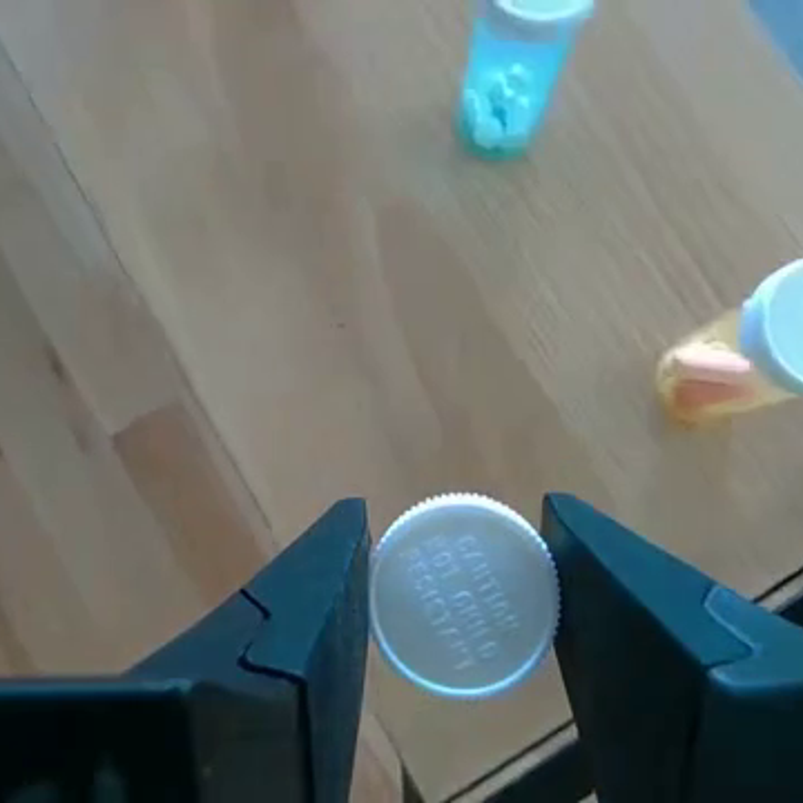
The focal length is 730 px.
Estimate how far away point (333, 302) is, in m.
0.197
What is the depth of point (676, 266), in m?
0.200
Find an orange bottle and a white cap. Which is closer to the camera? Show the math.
Orange bottle: pixel (792, 346), depth ≈ 13.3 cm
White cap: pixel (462, 589), depth ≈ 9.5 cm
Depths: 9.5 < 13.3
Closer to the camera: white cap
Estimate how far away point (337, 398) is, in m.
0.193
